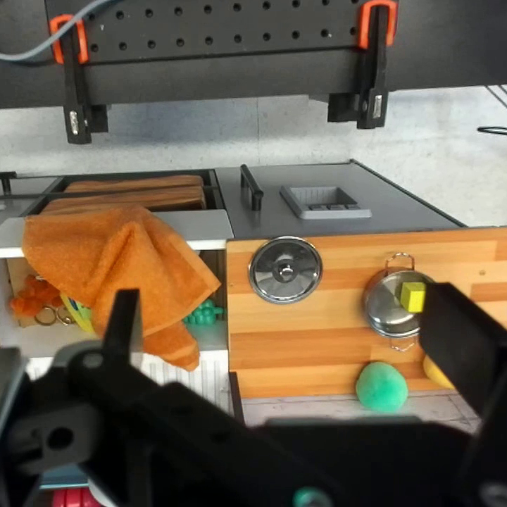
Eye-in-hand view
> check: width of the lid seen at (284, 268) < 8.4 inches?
Yes.
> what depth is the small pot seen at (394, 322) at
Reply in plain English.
29.7 inches, roughly.
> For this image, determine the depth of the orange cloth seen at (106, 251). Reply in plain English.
Its depth is about 26.6 inches.
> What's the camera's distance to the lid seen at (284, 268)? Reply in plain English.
The depth is 28.3 inches.
